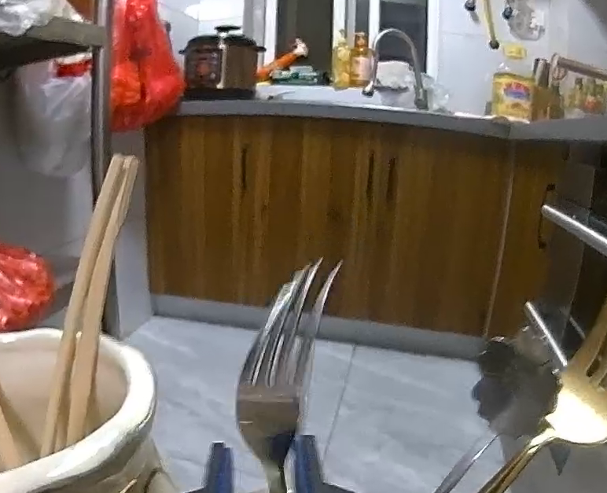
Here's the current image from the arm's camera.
**Question:** What's the depth to the point at [95, 442], in m? Roughly is fine. Just the number.
**Answer:** 0.1

**Question:** If you measured straight from the point at [142, 212] to the point at [335, 198] with a ruler, what would you get, in m? Roughly is fine. Just the number.
**Answer:** 0.7

**Question:** distance from camera to the point at [135, 240], in m? Roughly is fine. Just the number.
**Answer:** 1.6

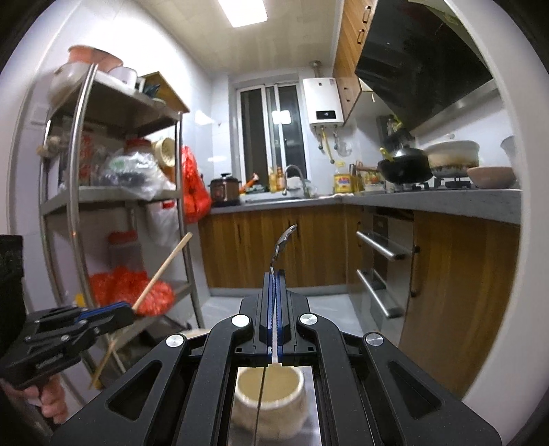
**Question:** What's the depth to the point at [377, 207], in m? Roughly is fine. Just the number.
**Answer:** 0.8

**Question:** If you measured straight from the point at [377, 207] to the point at [345, 161] with a ruler, what would you get, in m? Roughly is fine. Just the number.
**Answer:** 1.3

**Question:** distance from camera to the point at [116, 183], in m? Roughly is fine. Just the number.
**Answer:** 0.5

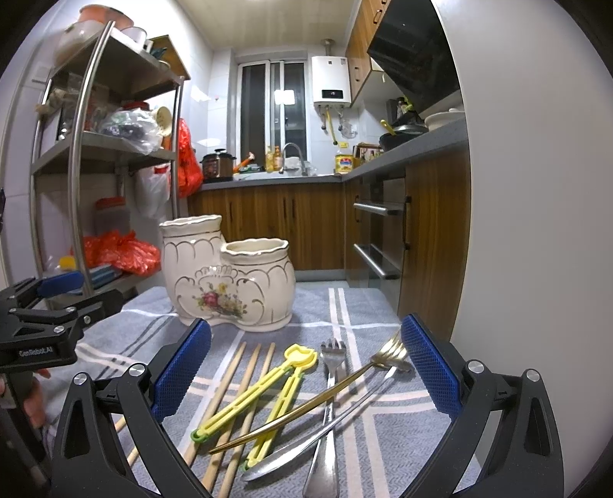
**Question:** What's the depth to the point at [356, 328], in m? Roughly is fine. Just the number.
**Answer:** 0.3

**Question:** If you measured straight from the point at [153, 83] to the point at [345, 388] with a ruler, what would you get, in m? Roughly is fine. Just the number.
**Answer:** 1.2

**Question:** distance from camera to the point at [347, 324], in m? Roughly is fine. Just the number.
**Answer:** 0.3

